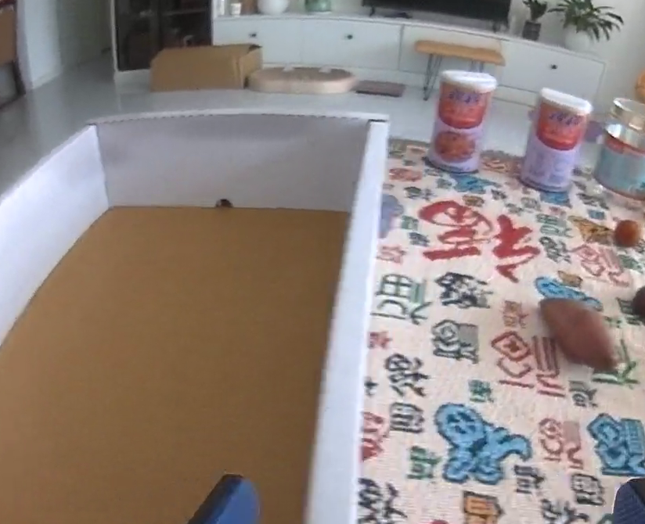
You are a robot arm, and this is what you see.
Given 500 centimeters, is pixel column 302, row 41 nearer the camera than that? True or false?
True
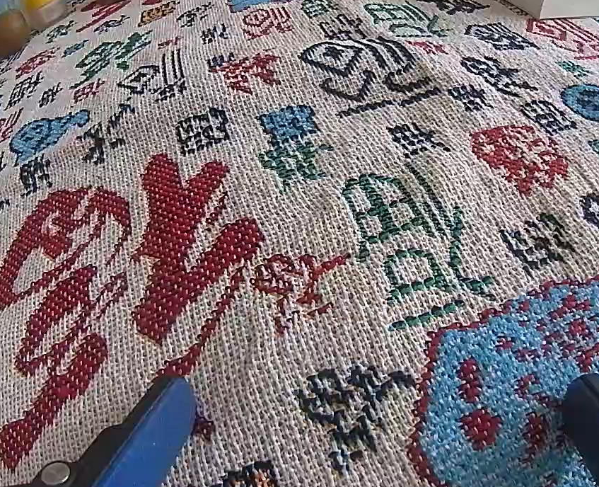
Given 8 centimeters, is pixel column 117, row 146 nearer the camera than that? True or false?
False
